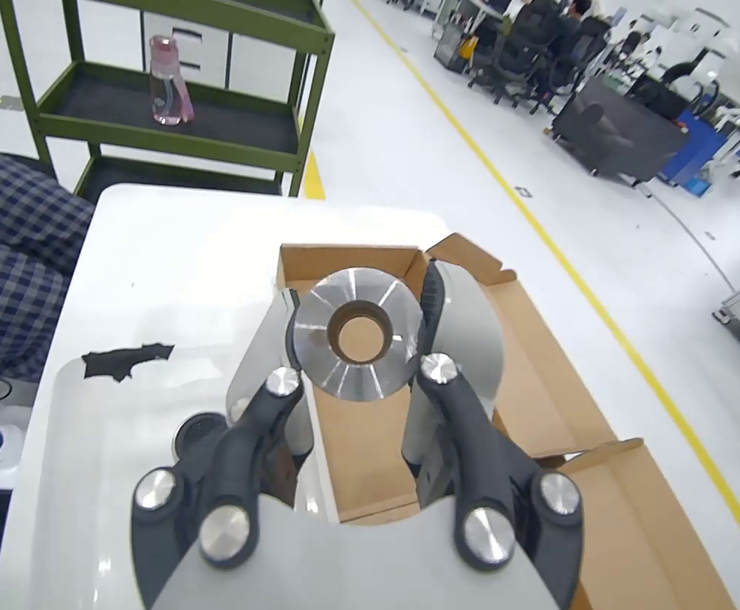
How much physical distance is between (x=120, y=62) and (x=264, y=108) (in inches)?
54.88

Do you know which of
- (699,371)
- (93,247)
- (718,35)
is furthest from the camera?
(718,35)

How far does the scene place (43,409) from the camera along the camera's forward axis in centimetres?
32.9

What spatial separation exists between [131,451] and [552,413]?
527 millimetres

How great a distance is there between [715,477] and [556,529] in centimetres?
185.3

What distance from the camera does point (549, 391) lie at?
540 mm

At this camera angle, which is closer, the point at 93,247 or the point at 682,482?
the point at 93,247

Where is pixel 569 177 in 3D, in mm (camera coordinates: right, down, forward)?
(1578, -1013, 2680)

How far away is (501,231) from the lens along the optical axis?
1.869 meters

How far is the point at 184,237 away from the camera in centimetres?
50.1

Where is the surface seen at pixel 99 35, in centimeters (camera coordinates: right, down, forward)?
(-161.2, -159.5, 190.5)

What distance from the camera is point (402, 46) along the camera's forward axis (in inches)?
144.62

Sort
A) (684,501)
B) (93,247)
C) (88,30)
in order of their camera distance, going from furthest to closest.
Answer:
(88,30) → (684,501) → (93,247)

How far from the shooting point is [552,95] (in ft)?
11.923

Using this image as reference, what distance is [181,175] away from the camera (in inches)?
43.88

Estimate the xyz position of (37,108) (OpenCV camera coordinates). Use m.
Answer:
(-0.750, -0.440, 0.727)

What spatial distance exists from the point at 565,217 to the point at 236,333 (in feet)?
7.721

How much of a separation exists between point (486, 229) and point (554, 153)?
67.76 inches

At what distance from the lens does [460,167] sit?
86.55 inches

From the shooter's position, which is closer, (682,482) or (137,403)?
(137,403)

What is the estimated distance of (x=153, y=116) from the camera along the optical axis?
3.050 ft

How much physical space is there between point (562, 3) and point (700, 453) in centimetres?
373.3

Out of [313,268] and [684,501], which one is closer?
[313,268]
